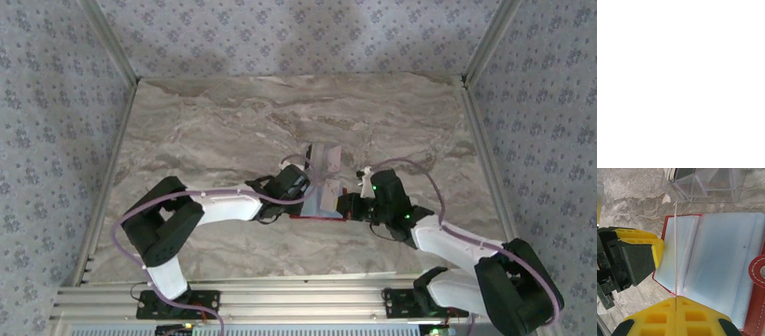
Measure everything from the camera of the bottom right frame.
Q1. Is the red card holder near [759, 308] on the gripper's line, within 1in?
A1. No

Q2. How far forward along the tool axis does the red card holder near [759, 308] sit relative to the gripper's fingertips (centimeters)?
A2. ~1.0cm

